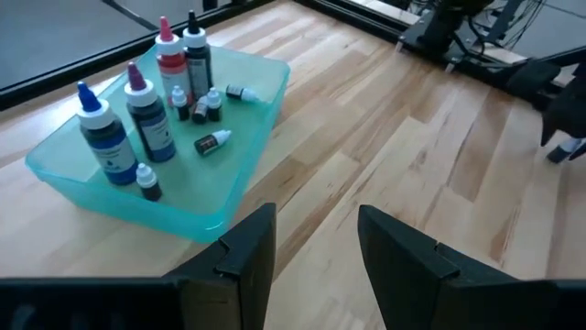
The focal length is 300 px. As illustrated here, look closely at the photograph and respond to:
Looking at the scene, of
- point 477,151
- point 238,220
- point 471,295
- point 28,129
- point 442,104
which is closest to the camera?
point 471,295

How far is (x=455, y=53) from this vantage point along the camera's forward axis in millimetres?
576

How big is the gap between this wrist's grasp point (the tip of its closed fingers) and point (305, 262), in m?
0.20

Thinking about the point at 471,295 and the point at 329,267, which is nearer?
the point at 471,295

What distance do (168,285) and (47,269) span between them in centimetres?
31.3

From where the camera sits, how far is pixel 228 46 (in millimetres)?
527

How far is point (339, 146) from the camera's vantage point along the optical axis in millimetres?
408

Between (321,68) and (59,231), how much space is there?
0.43m

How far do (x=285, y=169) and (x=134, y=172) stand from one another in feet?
0.56

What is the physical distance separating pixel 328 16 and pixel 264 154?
440mm

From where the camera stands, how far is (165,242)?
0.953ft

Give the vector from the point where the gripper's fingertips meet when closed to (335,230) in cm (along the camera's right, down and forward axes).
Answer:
(3.4, 5.0, 21.6)

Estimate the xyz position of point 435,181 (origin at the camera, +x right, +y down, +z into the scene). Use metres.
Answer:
(0.186, 0.018, 0.392)

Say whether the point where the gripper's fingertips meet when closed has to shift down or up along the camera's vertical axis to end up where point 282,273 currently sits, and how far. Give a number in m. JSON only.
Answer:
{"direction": "down", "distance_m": 0.084}

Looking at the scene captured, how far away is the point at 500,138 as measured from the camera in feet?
1.54

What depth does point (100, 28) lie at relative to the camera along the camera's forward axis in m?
1.81

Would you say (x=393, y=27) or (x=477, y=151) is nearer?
(x=477, y=151)

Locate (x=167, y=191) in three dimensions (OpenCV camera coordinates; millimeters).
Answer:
(-141, 26, 326)

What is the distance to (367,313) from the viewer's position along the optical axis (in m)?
0.28

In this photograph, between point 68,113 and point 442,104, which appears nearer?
point 68,113

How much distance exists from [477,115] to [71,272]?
589 millimetres

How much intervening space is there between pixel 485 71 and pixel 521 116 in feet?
0.35

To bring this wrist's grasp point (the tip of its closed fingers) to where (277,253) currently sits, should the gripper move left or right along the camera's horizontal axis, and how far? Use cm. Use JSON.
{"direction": "left", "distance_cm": 2.8}

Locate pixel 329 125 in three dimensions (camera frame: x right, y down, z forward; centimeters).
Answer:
(4.9, -6.2, 43.1)

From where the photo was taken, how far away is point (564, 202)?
402 mm

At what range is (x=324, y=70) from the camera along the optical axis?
52.0cm

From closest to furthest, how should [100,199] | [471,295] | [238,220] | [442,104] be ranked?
[471,295], [100,199], [238,220], [442,104]
